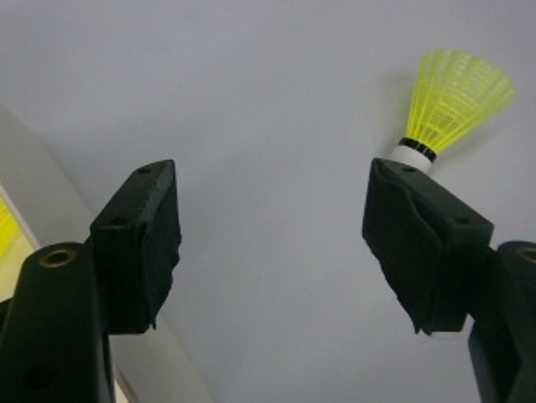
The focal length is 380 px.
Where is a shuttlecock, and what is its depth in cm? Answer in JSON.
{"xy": [455, 99], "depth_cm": 23.6}
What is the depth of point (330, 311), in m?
0.248
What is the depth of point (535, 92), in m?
0.294
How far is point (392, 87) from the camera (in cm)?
28.5
